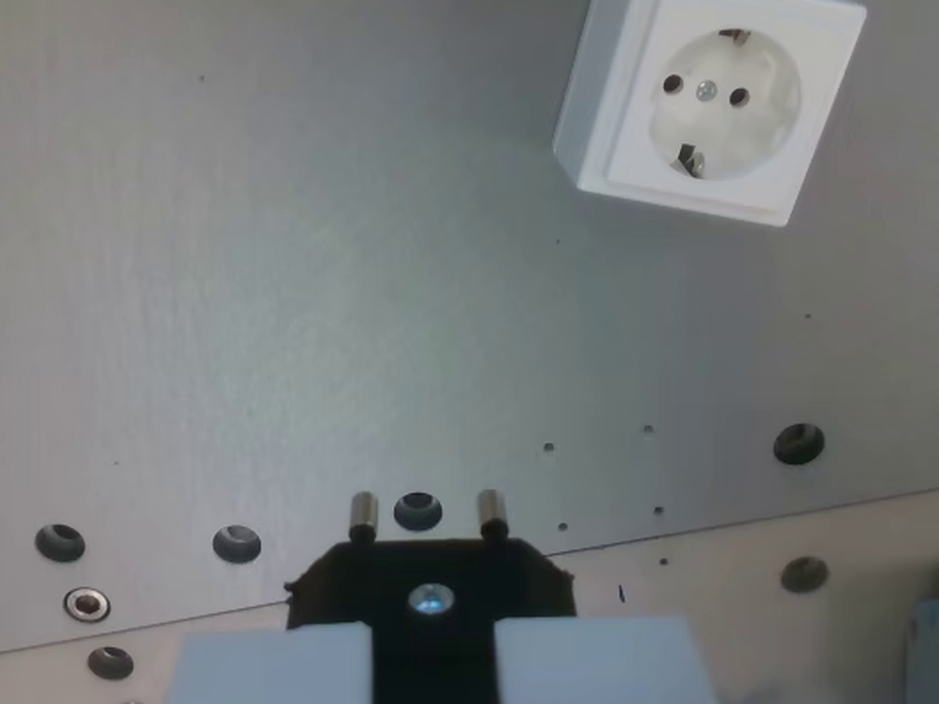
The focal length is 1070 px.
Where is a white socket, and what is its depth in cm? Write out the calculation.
Pixel: (712, 59)
Edges: (579, 53), (826, 120)
Apparent size = sqrt((826 - 579)^2 + (120 - 53)^2) = 256 px
Real size ≈ 7.2 cm
Distance from the camera = focal length * real size / apparent size = 1070 * 7.2 / 256 = 30.1 cm
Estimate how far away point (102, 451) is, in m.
0.396
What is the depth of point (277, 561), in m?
0.419
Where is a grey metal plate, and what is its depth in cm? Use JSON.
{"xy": [215, 236], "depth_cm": 35.6}
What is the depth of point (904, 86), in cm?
33.7
